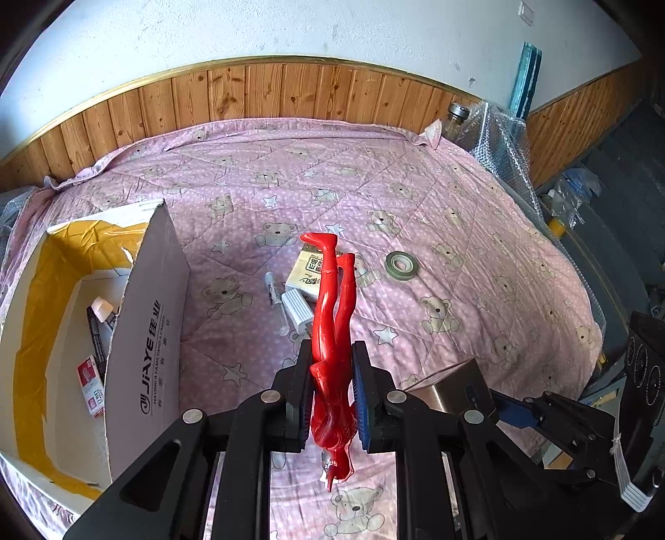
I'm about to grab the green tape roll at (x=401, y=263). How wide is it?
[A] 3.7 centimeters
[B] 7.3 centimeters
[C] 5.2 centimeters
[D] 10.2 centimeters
C
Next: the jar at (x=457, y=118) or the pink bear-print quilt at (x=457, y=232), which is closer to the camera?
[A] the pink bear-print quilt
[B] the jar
A
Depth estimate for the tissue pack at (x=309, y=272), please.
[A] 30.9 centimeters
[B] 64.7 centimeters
A
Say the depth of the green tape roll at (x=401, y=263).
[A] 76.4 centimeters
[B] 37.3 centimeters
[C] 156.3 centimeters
B
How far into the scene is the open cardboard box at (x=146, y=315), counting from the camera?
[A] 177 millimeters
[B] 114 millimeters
A
